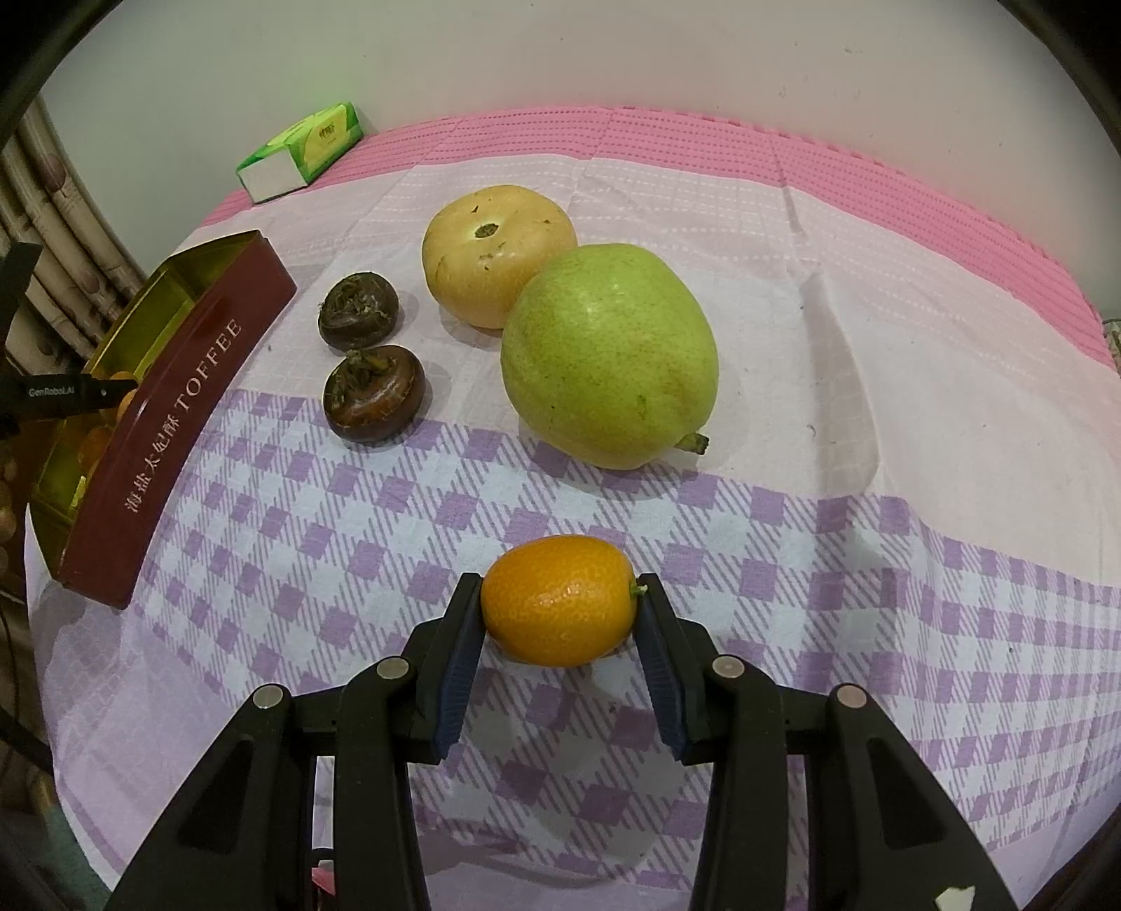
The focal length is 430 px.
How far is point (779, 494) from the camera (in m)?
0.135
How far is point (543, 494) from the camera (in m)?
0.144
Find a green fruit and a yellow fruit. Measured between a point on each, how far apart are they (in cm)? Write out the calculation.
Green fruit: pixel (609, 349), depth ~ 9.8 cm
Yellow fruit: pixel (558, 599), depth ~ 9.9 cm
Offset in the image plane ~ 6.0 cm
Depth offset = 9.9 - 9.8 = 0.1 cm
Distance = sqrt(offset in the image plane**2 + depth offset**2) = sqrt(6.0**2 + 0.1**2) = 6.0 cm
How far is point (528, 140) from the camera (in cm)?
28.6
